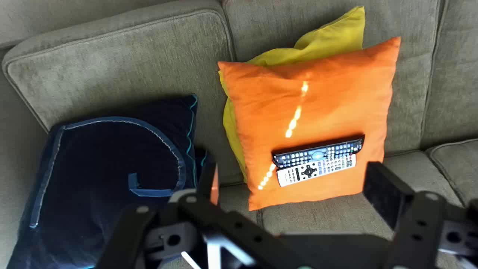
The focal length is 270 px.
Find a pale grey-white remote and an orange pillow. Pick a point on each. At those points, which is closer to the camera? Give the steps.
Pale grey-white remote: at (292, 175), depth: about 66.5 cm
Orange pillow: at (314, 101), depth: about 59.4 cm
Comparison: 59.4 < 66.5
Closer: orange pillow
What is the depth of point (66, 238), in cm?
54.9
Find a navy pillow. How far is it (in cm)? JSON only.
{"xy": [118, 161], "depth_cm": 58.0}
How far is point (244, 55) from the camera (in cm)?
75.3
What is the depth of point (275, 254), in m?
0.076
